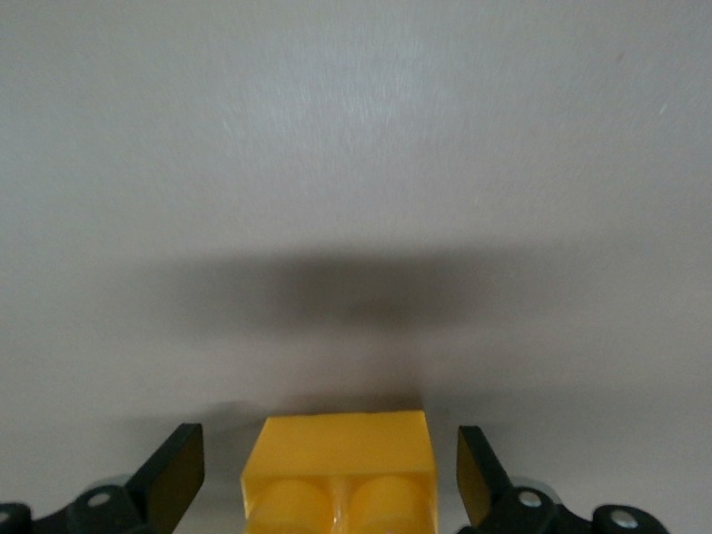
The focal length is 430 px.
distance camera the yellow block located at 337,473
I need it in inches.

5.4 inches

